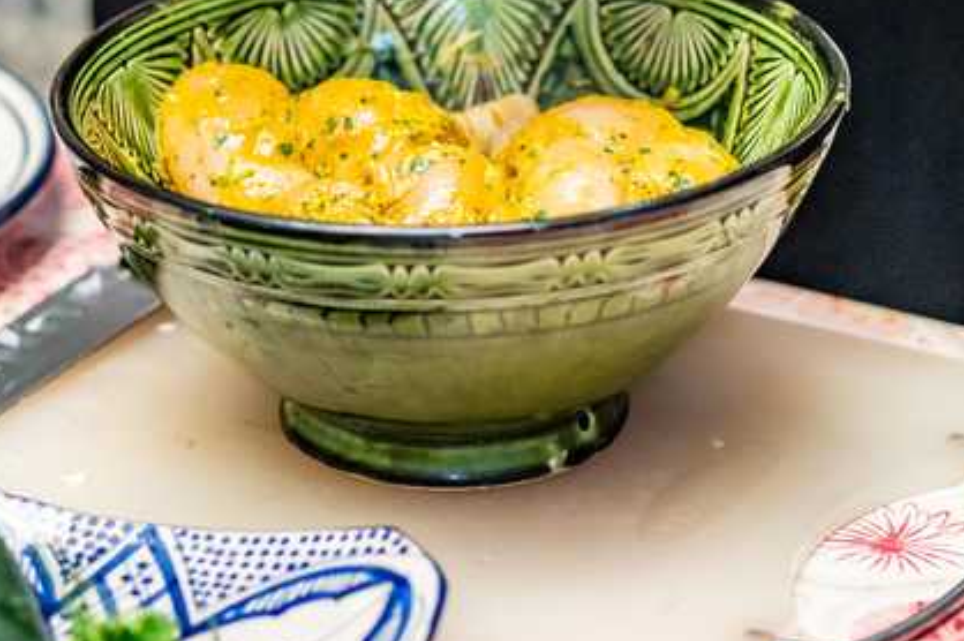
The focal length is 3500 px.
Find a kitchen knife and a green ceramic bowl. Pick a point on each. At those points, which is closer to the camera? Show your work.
Kitchen knife: at (1, 370), depth ~ 125.4 cm
Green ceramic bowl: at (460, 293), depth ~ 111.6 cm
Comparison: 111.6 < 125.4
Closer: green ceramic bowl
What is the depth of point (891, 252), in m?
1.58
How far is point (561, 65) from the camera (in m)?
1.32
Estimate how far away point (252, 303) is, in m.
1.14
